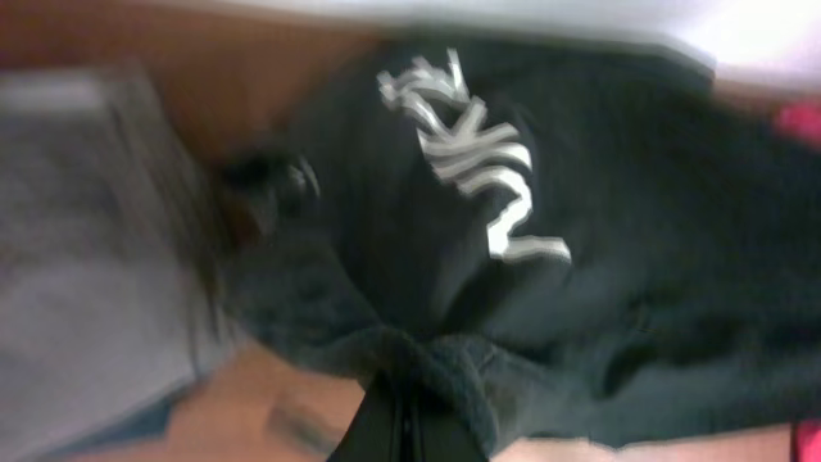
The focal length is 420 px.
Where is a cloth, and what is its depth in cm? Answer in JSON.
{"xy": [112, 232], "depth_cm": 29.5}
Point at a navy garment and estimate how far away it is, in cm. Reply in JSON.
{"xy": [643, 342], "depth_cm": 36.3}
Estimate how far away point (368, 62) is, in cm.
46.6
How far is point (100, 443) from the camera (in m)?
0.322
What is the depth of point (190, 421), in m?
0.371
